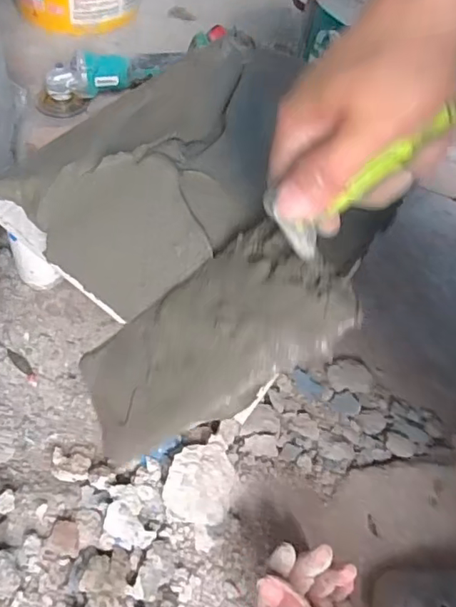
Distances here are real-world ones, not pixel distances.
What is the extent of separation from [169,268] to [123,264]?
3.6 centimetres

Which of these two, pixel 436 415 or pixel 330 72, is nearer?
pixel 330 72

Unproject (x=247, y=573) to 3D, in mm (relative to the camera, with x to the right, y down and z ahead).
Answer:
(12, 235, 525)

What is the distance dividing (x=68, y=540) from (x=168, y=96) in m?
0.413

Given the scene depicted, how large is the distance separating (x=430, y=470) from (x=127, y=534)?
32.5 cm

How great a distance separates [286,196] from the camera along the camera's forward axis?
0.867 ft

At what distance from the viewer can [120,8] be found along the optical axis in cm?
98.6

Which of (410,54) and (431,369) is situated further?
(431,369)

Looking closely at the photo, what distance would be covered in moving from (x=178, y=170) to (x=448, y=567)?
43.7 centimetres

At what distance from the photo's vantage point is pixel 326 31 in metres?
0.674

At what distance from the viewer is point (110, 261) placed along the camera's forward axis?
1.262 ft

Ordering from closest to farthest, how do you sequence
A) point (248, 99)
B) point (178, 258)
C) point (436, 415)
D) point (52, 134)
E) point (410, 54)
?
point (410, 54), point (178, 258), point (248, 99), point (436, 415), point (52, 134)

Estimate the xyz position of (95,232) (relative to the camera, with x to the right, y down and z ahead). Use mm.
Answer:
(-103, -57, 386)

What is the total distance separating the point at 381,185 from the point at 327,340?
9.3 cm

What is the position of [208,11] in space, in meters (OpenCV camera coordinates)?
(-0.043, -0.671, 1.087)

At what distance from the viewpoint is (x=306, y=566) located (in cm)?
45.0

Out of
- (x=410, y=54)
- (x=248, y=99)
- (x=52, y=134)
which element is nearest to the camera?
(x=410, y=54)

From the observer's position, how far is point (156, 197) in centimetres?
38.1

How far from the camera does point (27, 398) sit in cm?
58.6

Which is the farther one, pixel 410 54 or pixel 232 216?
pixel 232 216

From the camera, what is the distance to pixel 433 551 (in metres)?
0.561

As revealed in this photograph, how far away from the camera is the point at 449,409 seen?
68.4 centimetres

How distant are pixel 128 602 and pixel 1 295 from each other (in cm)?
36.6
